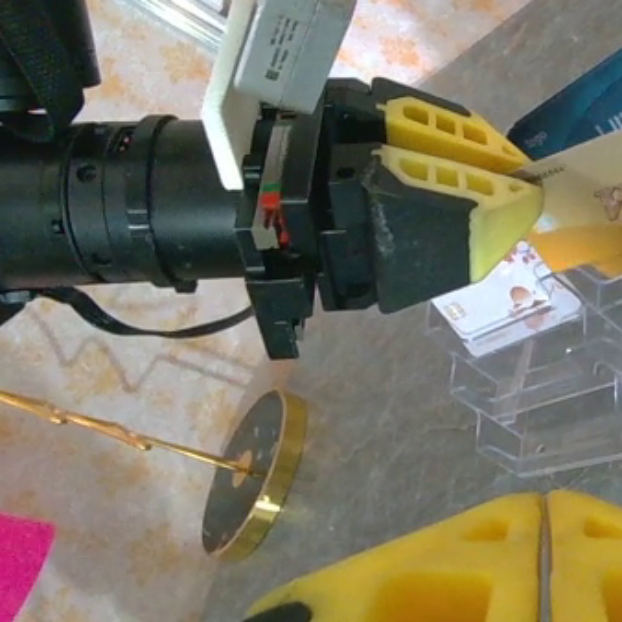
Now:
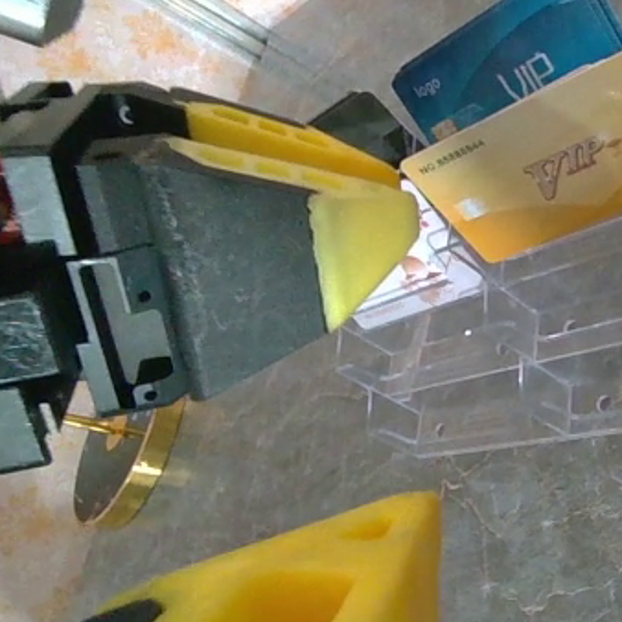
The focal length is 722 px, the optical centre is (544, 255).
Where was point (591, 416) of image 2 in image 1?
out of view
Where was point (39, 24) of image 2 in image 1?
moved
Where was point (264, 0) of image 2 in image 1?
hidden
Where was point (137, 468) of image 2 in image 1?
[259, 504]
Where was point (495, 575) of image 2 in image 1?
hidden
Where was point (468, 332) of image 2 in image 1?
[569, 350]
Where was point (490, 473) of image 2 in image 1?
[587, 486]
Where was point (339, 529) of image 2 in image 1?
on the gripper
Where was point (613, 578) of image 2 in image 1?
out of view
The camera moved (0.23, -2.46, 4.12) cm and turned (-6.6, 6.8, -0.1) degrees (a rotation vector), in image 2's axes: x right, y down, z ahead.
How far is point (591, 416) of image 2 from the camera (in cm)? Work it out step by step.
In image 1: out of view, so can't triangulate
Estimated depth ≈ 28.7 cm
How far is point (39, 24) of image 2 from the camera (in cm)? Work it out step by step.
In image 1: it moved, so can't triangulate
Estimated depth ≈ 14.5 cm
